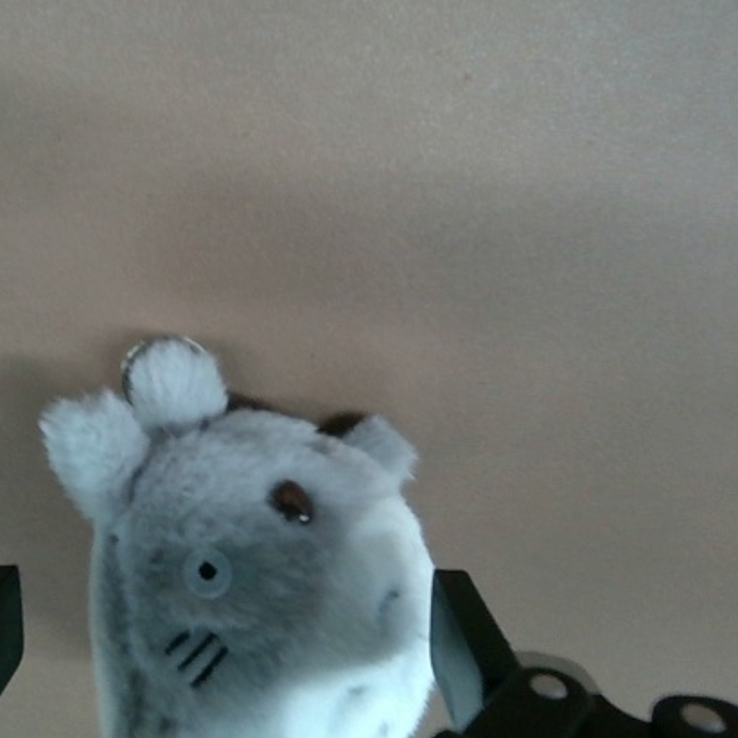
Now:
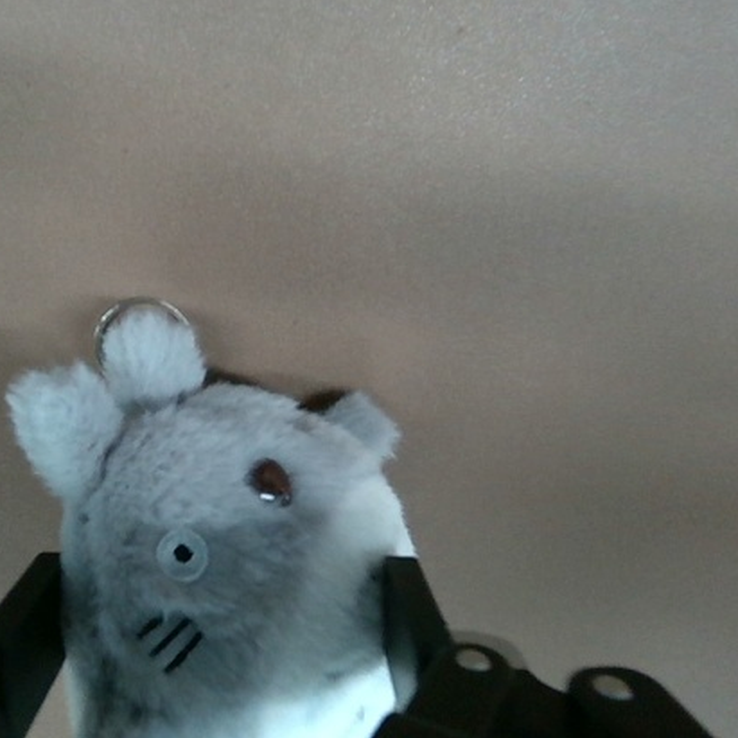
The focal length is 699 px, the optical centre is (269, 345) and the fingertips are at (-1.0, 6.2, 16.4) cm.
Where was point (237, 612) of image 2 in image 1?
[259, 627]
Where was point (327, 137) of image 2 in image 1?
[341, 179]
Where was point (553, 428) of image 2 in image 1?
[565, 451]
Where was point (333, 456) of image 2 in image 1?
[351, 477]
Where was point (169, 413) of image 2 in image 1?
[193, 438]
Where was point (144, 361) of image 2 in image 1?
[169, 389]
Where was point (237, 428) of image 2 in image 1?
[258, 451]
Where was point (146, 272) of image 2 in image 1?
[169, 308]
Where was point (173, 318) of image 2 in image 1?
[195, 351]
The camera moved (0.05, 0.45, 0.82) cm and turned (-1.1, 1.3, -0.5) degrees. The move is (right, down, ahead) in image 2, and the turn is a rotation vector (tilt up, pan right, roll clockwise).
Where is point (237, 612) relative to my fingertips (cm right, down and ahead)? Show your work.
In image 1: (259, 627)
Lens distortion: small
With the camera's turn undone = (259, 627) rotated by (1.1, -1.3, 0.5) degrees = (241, 612)
Disparity in x = 241 − 237 = 4 px, too small to triangulate
Depth ≈ 13.3 cm
Right of the camera = (x − centre x) × depth ÷ focal length = (237 − 269) × 13.3 ÷ 699 = -0.6 cm
Down from the camera = (y − centre y) × depth ÷ focal length = (612 − 345) × 13.3 ÷ 699 = 5.1 cm
Offset = (right, down, depth) − fingertips = (-0.6, 5.1, 13.3) − (-1.0, 6.2, 16.4) = (0.4, -1.1, -3.1) cm
Would closing now pinch that exact spot? maybe
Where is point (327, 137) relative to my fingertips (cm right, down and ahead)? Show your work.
In image 1: (341, 179)
Lens distortion: small
With the camera's turn undone = (341, 179) rotated by (1.1, -1.3, 0.5) degrees = (327, 166)
Disparity in y = 166 − 137 = 29 px
Pixels from centre = 166 − 345 = -179 px
Depth = (focal length × move down − pixels from centre × move ahead) ÷ disparity = (699 × 0.45 − (-179) × 0.82) ÷ 29 = (314.55 − (-146.78)) ÷ 29 = 461.33 ÷ 29 = 15.9 cm
Right of the camera = (x − centre x) × depth ÷ focal length = (327 − 269) × 15.9 ÷ 699 = 1.3 cm
Down from the camera = (y − centre y) × depth ÷ focal length = (137 − 345) × 15.9 ÷ 699 = -4.7 cm
Offset = (right, down, depth) − fingertips = (1.3, -4.7, 15.9) − (-1.0, 6.2, 16.4) = (2.3, -10.9, -0.5) cm
Would closing now pinch that exact spot? no
